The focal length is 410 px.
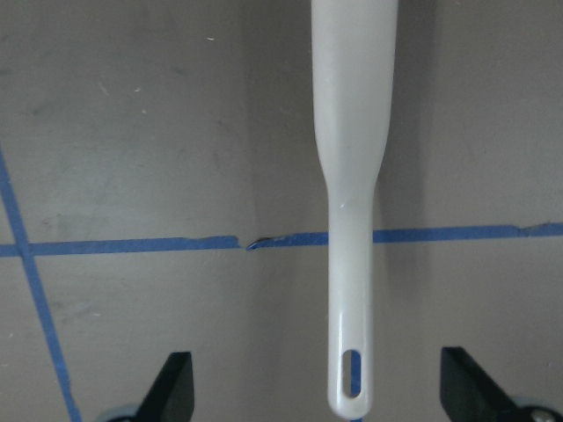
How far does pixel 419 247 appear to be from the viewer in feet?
0.932

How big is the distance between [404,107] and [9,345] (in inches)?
13.53

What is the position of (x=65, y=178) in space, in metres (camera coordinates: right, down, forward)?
(-0.145, -0.022, 0.271)

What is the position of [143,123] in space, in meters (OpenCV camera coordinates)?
(-0.087, -0.056, 0.257)

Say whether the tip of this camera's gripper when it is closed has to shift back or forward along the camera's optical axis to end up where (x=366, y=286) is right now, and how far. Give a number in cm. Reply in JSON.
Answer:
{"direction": "forward", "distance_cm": 6.0}

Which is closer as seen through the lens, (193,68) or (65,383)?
(193,68)

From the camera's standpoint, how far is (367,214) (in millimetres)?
218

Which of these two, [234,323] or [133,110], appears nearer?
[133,110]

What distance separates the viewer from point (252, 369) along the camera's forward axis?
325 mm

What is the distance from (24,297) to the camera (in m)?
0.305

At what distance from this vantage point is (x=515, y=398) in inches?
12.91

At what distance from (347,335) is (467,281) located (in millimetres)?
124

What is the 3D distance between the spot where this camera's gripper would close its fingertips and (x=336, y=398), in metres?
0.076

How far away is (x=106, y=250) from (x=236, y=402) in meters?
0.163

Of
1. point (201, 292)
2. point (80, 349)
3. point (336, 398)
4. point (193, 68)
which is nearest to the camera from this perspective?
point (336, 398)

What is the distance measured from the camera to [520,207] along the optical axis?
272 millimetres

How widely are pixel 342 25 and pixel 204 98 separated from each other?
0.101m

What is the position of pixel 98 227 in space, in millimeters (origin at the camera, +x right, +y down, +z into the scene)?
(-128, 10, 283)

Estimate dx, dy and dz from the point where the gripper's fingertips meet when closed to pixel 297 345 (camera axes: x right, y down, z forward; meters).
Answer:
(0.000, 0.045, 0.155)

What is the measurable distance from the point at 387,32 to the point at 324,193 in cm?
11.0

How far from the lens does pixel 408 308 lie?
302 mm

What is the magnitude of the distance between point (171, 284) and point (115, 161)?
3.77 inches

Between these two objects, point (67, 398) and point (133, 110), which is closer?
point (133, 110)

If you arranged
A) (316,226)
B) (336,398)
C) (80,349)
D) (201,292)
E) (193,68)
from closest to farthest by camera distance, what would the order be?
(336,398) → (193,68) → (316,226) → (201,292) → (80,349)

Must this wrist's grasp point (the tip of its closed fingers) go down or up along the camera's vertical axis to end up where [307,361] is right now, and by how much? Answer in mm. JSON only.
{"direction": "down", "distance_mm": 60}

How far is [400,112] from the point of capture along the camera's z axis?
25.2cm

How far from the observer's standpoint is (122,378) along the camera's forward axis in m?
0.330
